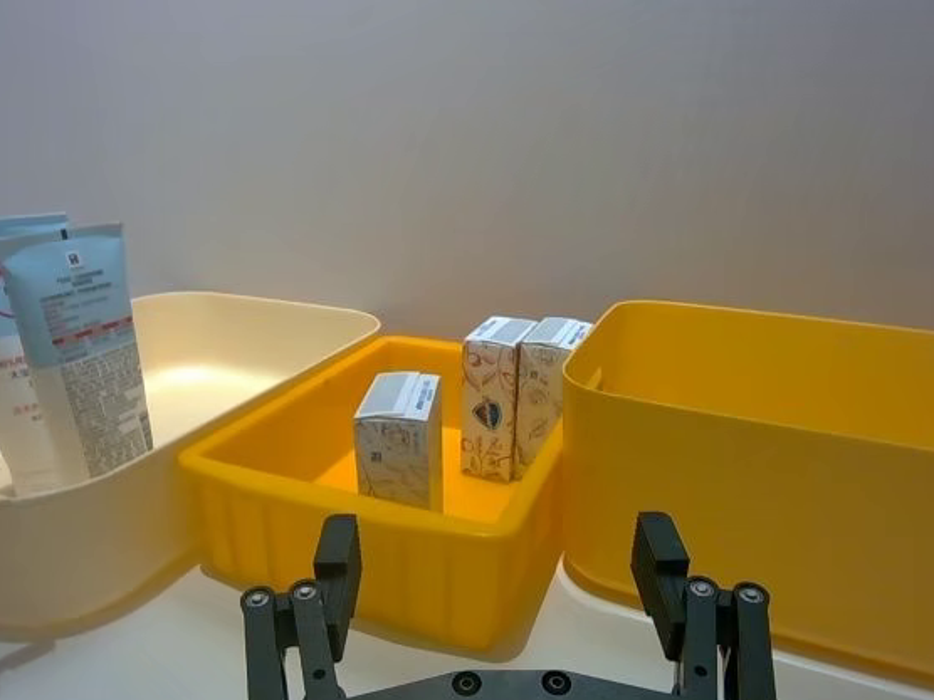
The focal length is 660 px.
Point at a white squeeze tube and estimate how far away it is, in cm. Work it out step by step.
Pixel: (69, 292)
Edges: (28, 363), (136, 343)
Size in the image = sqrt((136 - 28)^2 + (363 - 343)^2) = 110 px
Real size ≈ 5.6 cm
Depth = focal length * real size / size in the image = 660 * 5.6 / 110 = 33.6 cm
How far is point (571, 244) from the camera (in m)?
0.482
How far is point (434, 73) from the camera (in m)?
0.476
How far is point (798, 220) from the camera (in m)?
0.421
